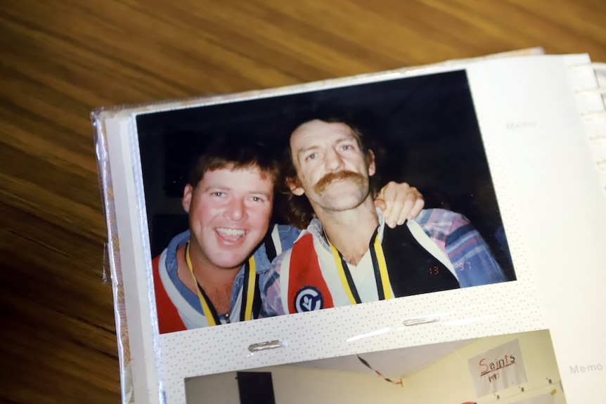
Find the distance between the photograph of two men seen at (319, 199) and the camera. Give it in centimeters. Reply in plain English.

About 32.1 centimeters from the camera.

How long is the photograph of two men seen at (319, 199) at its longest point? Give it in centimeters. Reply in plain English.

It's about 15.0 centimeters long.

